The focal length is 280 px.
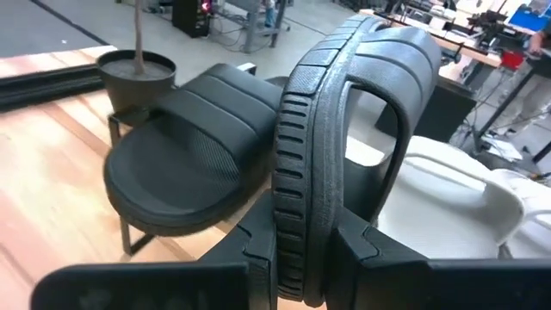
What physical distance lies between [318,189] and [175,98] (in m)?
0.171

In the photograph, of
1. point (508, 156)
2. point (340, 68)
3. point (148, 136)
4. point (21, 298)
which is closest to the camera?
point (340, 68)

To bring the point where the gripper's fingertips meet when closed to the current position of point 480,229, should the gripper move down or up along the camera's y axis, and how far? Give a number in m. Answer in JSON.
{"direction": "down", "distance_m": 0.044}

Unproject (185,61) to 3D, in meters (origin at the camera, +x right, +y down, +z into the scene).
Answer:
(-0.854, -0.882, 2.706)

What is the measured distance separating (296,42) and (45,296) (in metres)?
4.299

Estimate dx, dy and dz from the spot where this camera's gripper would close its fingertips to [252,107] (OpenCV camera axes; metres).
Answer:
(-0.027, -0.055, 0.113)

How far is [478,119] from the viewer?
2736mm

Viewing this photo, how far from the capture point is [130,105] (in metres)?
0.451

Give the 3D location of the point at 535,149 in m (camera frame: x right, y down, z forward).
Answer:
(2.493, -0.032, 2.649)

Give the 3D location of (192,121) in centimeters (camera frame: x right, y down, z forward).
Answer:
(-5.7, -2.2, 19.8)

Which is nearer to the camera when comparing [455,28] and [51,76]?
[51,76]

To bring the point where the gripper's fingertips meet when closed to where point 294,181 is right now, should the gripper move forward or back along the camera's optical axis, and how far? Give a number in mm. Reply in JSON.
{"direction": "back", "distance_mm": 30}

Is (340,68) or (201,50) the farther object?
(201,50)

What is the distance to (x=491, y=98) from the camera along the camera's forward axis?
8.869 ft

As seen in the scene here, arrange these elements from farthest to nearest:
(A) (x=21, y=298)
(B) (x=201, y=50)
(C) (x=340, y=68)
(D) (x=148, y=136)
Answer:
(B) (x=201, y=50), (A) (x=21, y=298), (D) (x=148, y=136), (C) (x=340, y=68)

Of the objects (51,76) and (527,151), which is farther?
(527,151)

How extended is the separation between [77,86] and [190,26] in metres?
3.108

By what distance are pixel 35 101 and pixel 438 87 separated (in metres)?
2.495

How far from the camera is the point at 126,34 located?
2896 millimetres

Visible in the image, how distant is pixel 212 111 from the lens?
0.209m

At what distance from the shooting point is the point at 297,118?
0.273ft

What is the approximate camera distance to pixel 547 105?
2405 millimetres

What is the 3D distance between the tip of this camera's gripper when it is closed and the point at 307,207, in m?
0.030

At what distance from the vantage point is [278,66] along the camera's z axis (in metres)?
3.178

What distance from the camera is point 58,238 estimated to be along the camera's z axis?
12.09 inches

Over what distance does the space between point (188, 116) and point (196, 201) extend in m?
0.064

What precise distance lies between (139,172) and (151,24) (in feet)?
12.250
